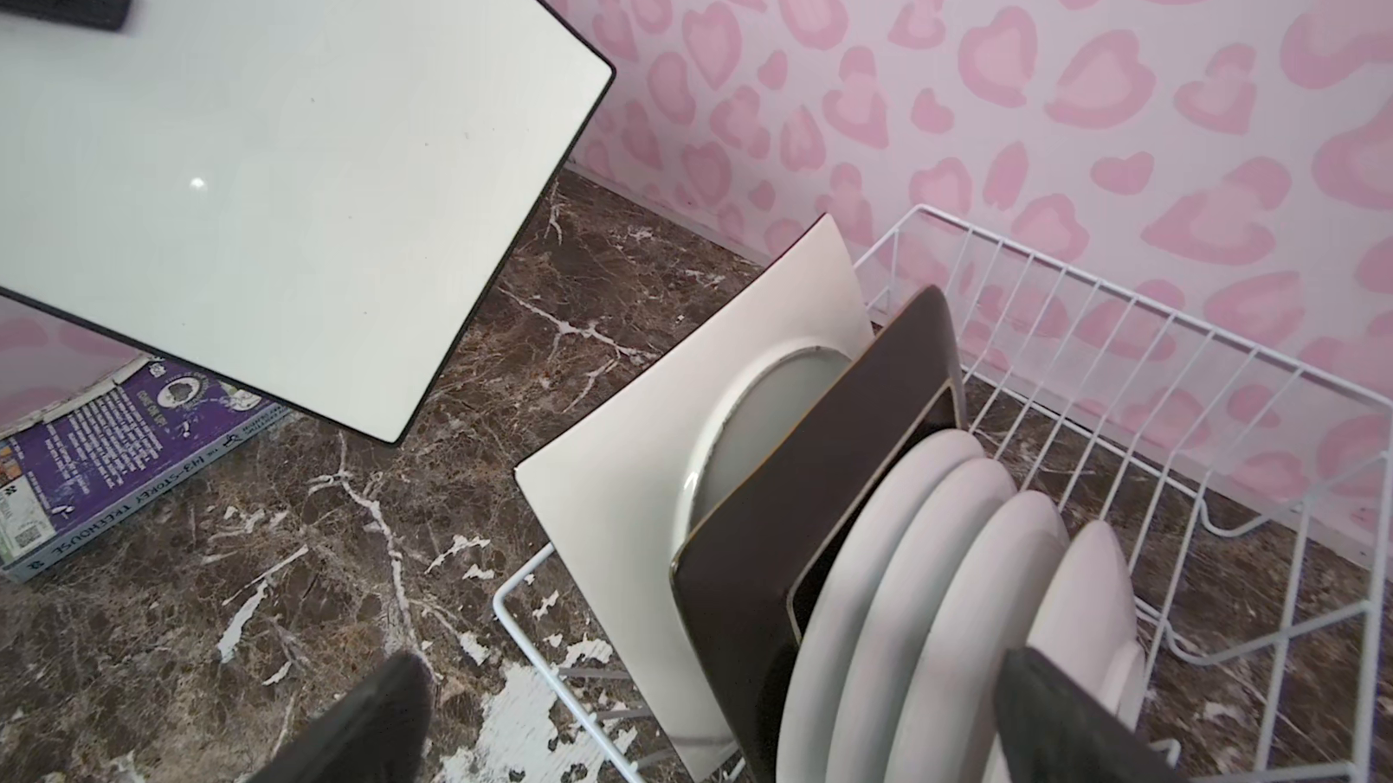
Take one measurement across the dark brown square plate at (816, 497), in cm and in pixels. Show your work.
Real span ≈ 17.9 cm
Edge pixels: (717, 702), (907, 304)
Span in the image = √((907 - 717)² + (702 - 304)²) = 441 px
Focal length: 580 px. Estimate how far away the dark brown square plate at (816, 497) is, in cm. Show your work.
Depth = focal length · real span / span in the image = 580 · 17.9 / 441 = 23.5 cm
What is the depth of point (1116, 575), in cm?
24.7
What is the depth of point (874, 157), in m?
0.536
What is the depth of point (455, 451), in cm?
47.8
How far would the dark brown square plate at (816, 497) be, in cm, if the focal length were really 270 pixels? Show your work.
Depth = focal length · real span / span in the image = 270 · 17.9 / 441 = 11.0 cm
